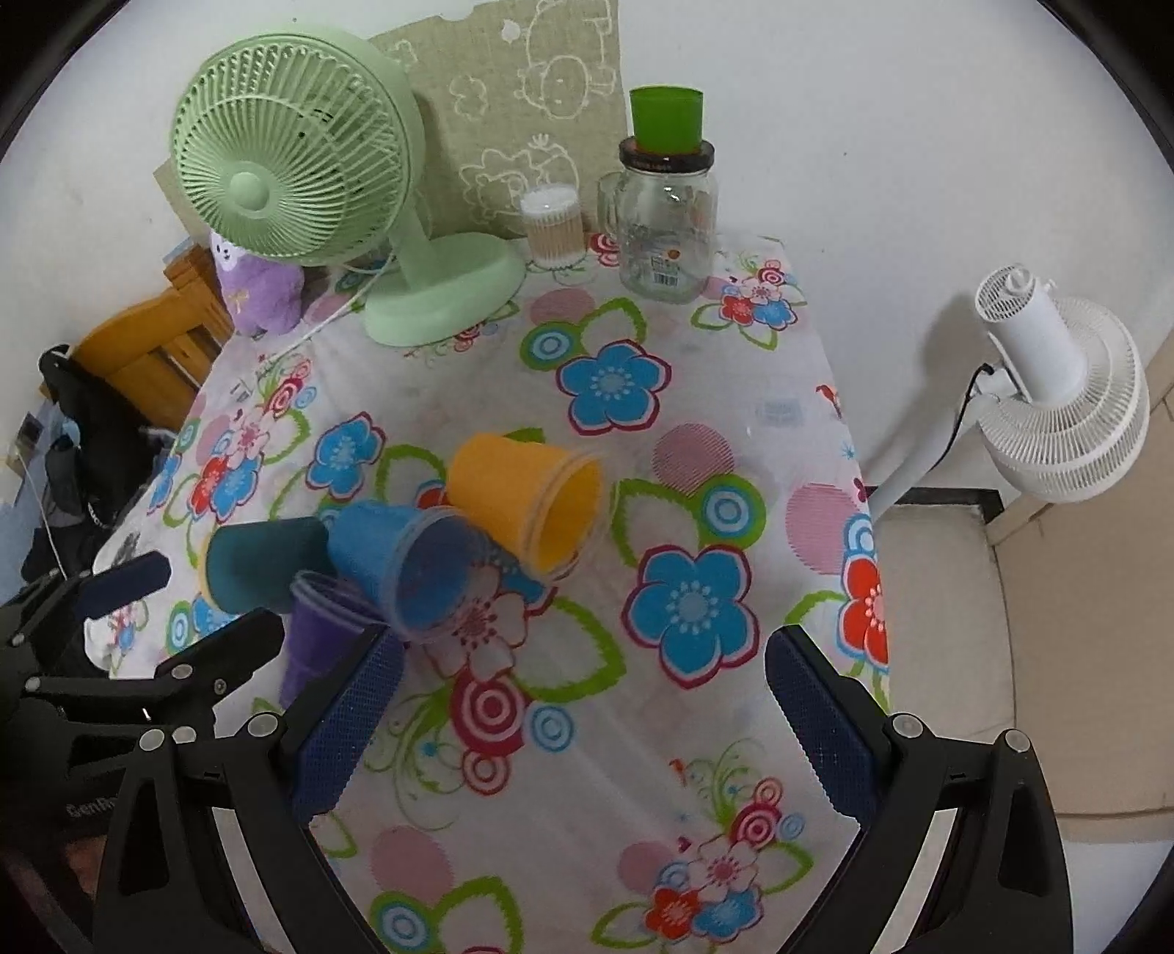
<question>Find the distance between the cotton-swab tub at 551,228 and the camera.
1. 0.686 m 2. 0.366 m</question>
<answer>2</answer>
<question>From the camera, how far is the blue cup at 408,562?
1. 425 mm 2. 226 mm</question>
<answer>2</answer>
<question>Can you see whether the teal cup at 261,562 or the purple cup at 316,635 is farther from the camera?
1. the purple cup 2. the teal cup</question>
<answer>2</answer>
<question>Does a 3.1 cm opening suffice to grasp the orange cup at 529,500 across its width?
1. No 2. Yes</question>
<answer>1</answer>
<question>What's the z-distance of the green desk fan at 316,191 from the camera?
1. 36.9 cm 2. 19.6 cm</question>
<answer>2</answer>
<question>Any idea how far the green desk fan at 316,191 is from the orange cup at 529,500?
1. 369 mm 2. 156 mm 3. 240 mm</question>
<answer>3</answer>
